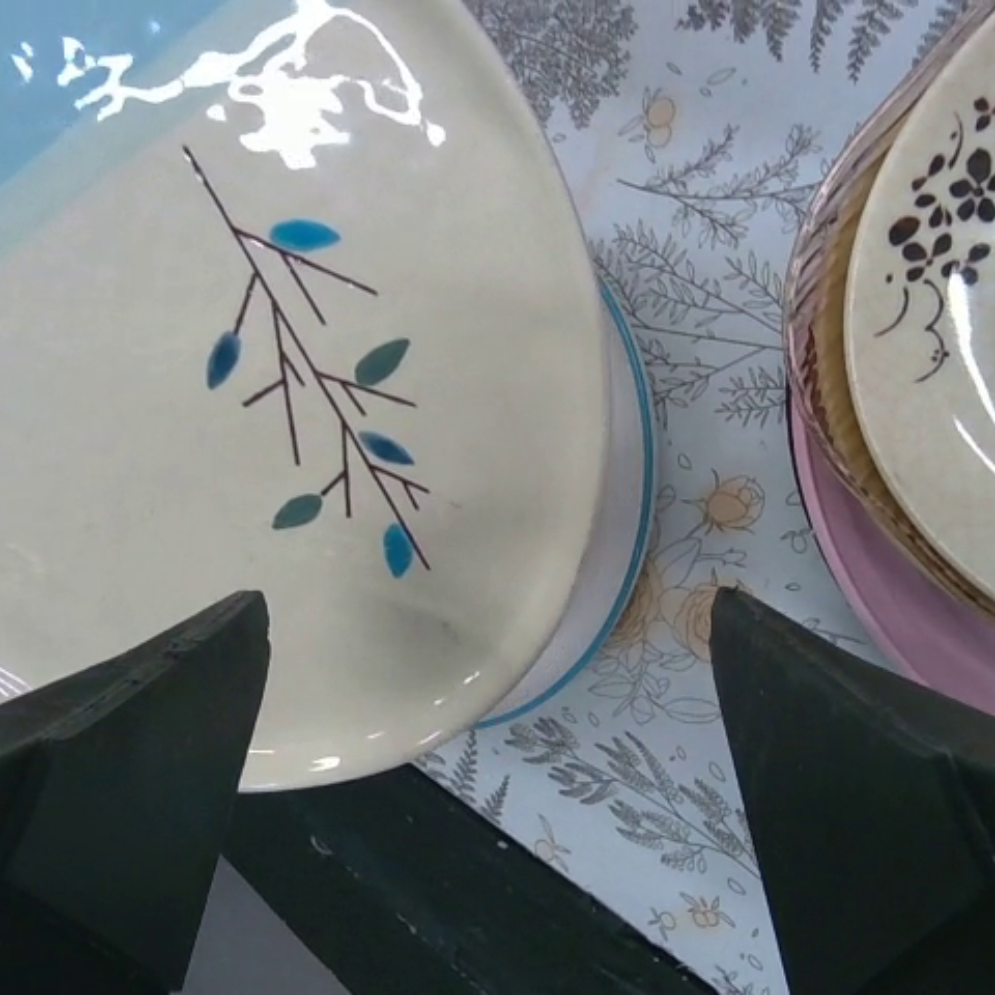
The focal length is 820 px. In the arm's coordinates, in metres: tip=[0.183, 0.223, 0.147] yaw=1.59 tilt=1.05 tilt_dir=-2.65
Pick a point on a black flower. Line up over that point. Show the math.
Black flower: at (981, 181)
Spot straight below the gripper: (559, 601)
Gap right in the picture ≈ 0.067 m
Gap up in the picture ≈ 0.092 m
Picture right, in the arm's axes = (cos(yaw), sin(yaw)) = (cos(1.59), sin(1.59)) = (-0.019, 1.000)
Picture up, in the arm's axes = (-sin(yaw), cos(yaw)) = (-1.000, -0.019)
Move = gap right × picture right + gap up × picture up = 0.067 × (-0.019, 1.000) + 0.092 × (-1.000, -0.019) = (-0.093, 0.065) m
Goal = tip + move = (0.183, 0.223) + (-0.093, 0.065) = (0.090, 0.288) m
Distance to move = √((-0.093)² + 0.065²) = 0.113 m
Lined up already (within 0.02 m)? 0.113 ≥ 0.02, so no
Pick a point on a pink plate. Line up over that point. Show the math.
Pink plate: at (944, 643)
Spot straight below the gripper: (559, 601)
Gap right in the picture ≈ 0.057 m
Gap up in the picture ≈ -0.012 m
Picture right, in the arm's axes = (cos(yaw), sin(yaw)) = (cos(1.59), sin(1.59)) = (-0.019, 1.000)
Picture up, in the arm's axes = (-sin(yaw), cos(yaw)) = (-1.000, -0.019)
Move = gap right × picture right + gap up × picture up = 0.057 × (-0.019, 1.000) + (-0.012) × (-1.000, -0.019) = (0.011, 0.057) m
Goal = tip + move = (0.183, 0.223) + (0.011, 0.057) = (0.194, 0.280) m
Distance to move = √(0.011² + 0.057²) = 0.058 m
Lined up already (within 0.02 m)? 0.058 ≥ 0.02, so no
